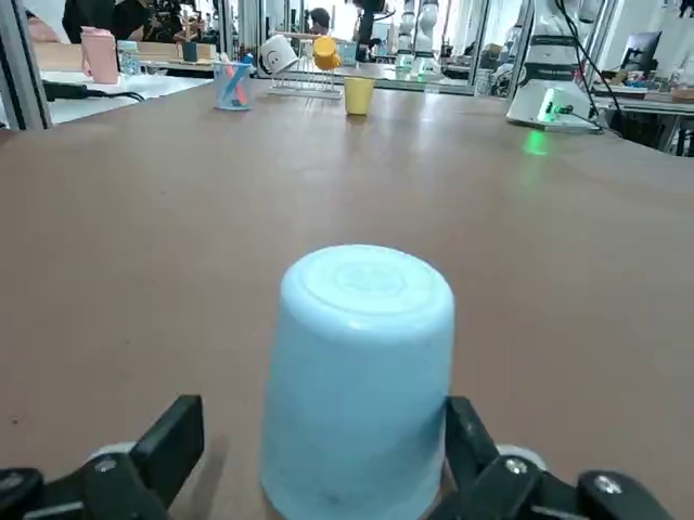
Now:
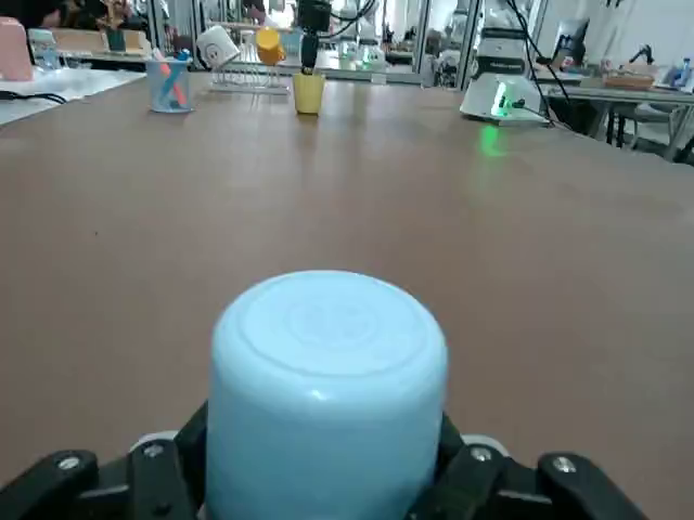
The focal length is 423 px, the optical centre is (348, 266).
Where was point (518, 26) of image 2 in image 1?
[568, 32]
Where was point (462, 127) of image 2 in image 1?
[509, 132]
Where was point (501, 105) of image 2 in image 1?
[548, 111]
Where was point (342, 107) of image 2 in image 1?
[393, 112]
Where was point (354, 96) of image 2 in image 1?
[405, 103]
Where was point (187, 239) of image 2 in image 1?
[237, 205]
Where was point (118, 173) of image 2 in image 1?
[184, 154]
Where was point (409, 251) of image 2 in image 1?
[435, 226]
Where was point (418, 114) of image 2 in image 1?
[465, 119]
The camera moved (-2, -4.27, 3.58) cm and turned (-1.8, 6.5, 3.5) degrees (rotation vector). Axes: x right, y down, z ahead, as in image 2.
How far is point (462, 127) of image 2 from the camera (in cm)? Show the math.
Same point in image 1: (509, 132)
Lens distortion: small
Without the rotation = (509, 132) rotated by (1.8, -6.5, -3.5) degrees = (449, 114)
Parallax in x = 449 − 462 = -13 px
Pixels from centre = 449 − 348 = 101 px
Depth = (focal length × move right − pixels from centre × move ahead) / parallax = (423 × (-2) − 101 × 3.58) / (-13) = (-846 − 361.58) / (-13) = -1207.58 / (-13) = 92.9 cm
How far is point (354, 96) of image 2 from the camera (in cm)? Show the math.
Same point in image 1: (405, 103)
Lens distortion: small
Without the rotation = (405, 103) rotated by (1.8, -6.5, -3.5) degrees = (347, 87)
Parallax in y = 87 − 96 = -9 px, too small to triangulate
Depth ≈ 121.1 cm
